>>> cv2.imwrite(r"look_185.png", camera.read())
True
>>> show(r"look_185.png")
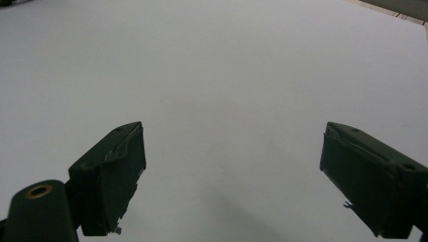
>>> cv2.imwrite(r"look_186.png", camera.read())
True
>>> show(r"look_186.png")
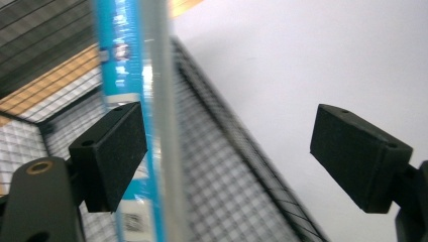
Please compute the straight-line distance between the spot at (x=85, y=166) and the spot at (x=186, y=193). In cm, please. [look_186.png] 19.6
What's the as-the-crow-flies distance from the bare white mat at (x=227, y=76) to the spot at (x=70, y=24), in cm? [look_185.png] 18.1
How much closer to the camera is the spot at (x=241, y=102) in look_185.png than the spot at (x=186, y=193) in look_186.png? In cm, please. 5.4
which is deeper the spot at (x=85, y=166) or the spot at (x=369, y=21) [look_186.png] spot at (x=369, y=21)
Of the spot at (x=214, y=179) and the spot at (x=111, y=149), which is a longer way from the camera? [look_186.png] spot at (x=214, y=179)
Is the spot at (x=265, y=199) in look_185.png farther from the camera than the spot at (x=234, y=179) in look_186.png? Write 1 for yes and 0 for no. 0
